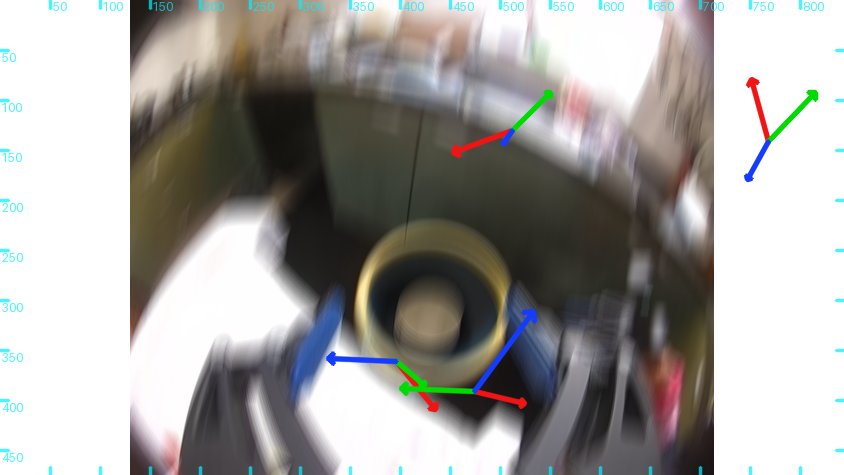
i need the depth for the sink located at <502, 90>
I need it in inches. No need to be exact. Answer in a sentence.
Relative to the camera, the sink located at <502, 90> sits at a depth of 26 inches.

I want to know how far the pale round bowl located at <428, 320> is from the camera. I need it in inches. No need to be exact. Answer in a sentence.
Seen from the camera, the pale round bowl located at <428, 320> lies at a depth of 17 inches.

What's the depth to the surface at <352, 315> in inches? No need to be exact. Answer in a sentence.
The camera's distance to the surface at <352, 315> comes out to 35 inches.

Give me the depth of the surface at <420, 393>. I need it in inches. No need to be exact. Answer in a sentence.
The photo places the surface at <420, 393> at a depth of 30 inches.

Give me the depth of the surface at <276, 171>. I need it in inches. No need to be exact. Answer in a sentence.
Looking through the camera, the surface at <276, 171> is about 42 inches away.

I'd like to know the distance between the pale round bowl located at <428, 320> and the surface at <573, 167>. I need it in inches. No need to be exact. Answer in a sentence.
A string stretched from the pale round bowl located at <428, 320> to the surface at <573, 167> would measure 18 inches.

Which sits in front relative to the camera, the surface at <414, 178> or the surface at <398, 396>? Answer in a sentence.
For the surface at <414, 178> versus the surface at <398, 396>, closer to the camera is the surface at <398, 396>.

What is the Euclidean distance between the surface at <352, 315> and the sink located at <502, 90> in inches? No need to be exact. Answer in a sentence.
The real-world distance between the surface at <352, 315> and the sink located at <502, 90> is approximately 42 inches.

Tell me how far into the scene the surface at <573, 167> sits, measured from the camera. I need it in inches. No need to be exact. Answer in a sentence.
In this image, the depth of the surface at <573, 167> is roughly 16 inches.

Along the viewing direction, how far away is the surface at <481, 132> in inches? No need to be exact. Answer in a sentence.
In this image, the depth of the surface at <481, 132> is roughly 18 inches.

